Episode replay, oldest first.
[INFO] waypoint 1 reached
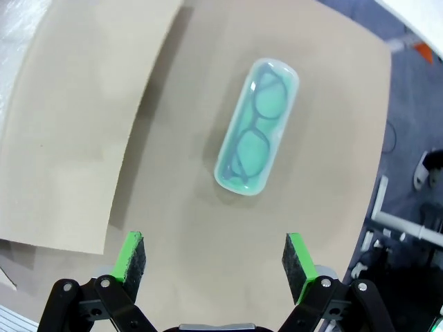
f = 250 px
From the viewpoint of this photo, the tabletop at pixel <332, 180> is 32.4 centimetres away.
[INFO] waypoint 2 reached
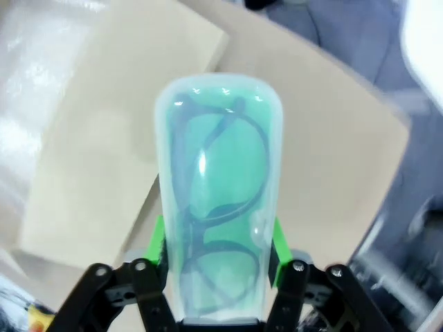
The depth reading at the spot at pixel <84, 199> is 24.6 centimetres.
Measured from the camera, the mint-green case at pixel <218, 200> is 11.4 centimetres away.
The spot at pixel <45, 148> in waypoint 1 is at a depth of 18.8 centimetres.
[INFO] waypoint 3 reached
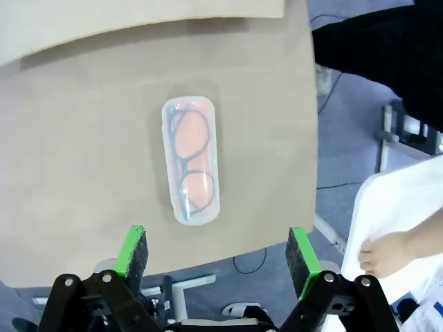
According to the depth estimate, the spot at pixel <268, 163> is 34.4 centimetres from the camera.
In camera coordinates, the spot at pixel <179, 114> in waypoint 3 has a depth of 26.8 centimetres.
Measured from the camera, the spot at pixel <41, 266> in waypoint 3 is 31.6 centimetres away.
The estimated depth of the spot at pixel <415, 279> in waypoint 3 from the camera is 67.7 centimetres.
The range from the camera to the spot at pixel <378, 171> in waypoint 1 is 137.0 centimetres.
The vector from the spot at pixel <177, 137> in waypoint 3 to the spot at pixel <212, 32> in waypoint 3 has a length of 13.4 centimetres.
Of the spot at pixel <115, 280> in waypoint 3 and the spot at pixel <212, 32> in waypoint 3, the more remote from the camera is the spot at pixel <212, 32> in waypoint 3.
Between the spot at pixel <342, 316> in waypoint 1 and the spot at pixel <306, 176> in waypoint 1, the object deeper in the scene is the spot at pixel <306, 176> in waypoint 1.
